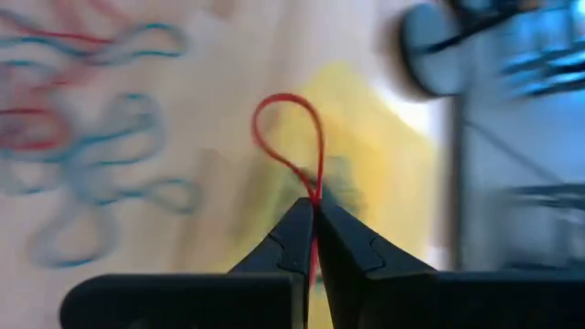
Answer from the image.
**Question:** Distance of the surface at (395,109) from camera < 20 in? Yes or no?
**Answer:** Yes

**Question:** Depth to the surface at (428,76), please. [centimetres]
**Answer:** 44.1 cm

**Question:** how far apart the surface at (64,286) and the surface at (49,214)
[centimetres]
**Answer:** 5.0 cm

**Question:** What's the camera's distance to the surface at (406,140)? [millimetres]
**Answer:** 431 mm

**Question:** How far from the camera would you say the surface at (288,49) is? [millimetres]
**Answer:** 331 mm

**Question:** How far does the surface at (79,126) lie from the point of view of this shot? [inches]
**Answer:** 8.4 in

